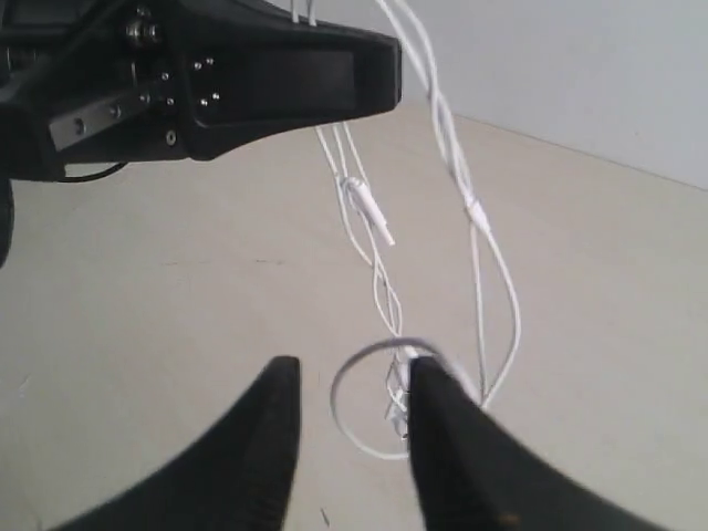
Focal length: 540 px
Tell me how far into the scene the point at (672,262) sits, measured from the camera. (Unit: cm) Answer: 52
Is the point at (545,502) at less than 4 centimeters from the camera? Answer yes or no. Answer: no
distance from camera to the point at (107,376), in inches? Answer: 23
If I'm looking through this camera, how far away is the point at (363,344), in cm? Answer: 53
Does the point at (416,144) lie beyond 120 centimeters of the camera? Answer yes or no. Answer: no
